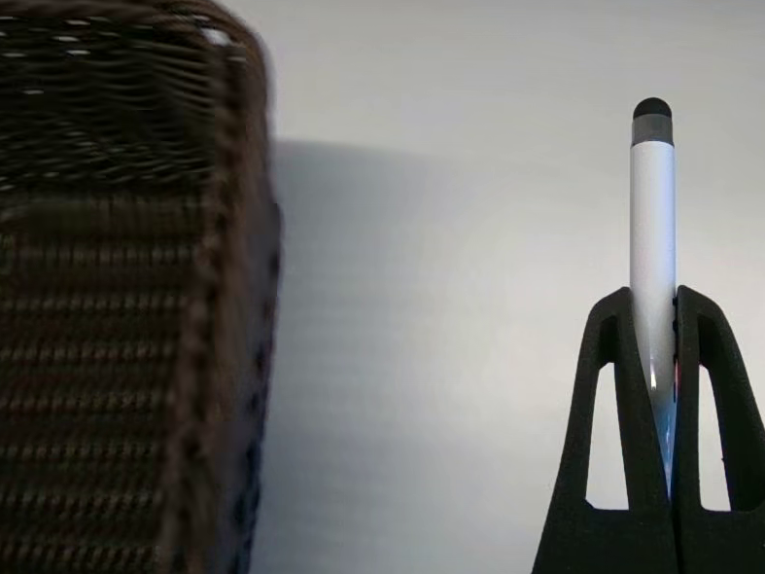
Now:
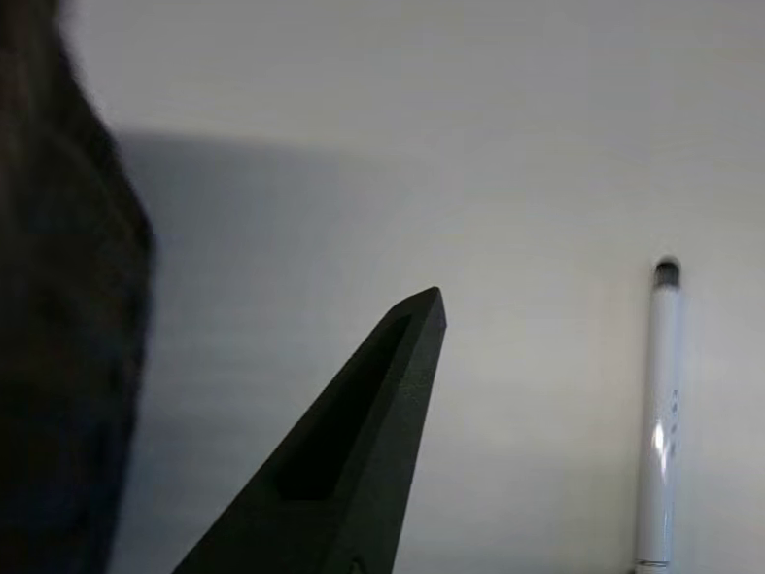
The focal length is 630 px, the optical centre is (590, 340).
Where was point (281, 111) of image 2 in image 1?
[362, 137]
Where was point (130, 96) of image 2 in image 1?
hidden
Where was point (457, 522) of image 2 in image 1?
[499, 431]
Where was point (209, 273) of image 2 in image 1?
[318, 259]
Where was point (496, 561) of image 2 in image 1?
[526, 457]
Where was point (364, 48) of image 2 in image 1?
[420, 86]
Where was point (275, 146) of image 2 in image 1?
[359, 164]
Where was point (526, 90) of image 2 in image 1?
[542, 118]
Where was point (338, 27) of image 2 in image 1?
[401, 70]
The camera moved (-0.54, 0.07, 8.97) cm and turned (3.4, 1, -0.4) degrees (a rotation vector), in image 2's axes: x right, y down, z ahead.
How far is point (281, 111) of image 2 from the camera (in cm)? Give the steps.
In image 1: (362, 137)
Lens distortion: small
Without the rotation = (362, 137) rotated by (-3.4, -1, 0.4) degrees = (355, 175)
Shift in x = 355 - 281 = 74 px
Pixels from centre = 355 - 590 = -235 px
Depth = (focal length * move right - pixels from centre * move ahead) / shift = (630 * (-0.54) - (-235) * 8.97) / 74 = (-340.2 - (-2107.95)) / 74 = 1767.75 / 74 = 23.9 cm
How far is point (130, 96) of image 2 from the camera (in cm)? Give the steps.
In image 1: hidden, so can't triangulate
Depth by eye: about 23.8 cm
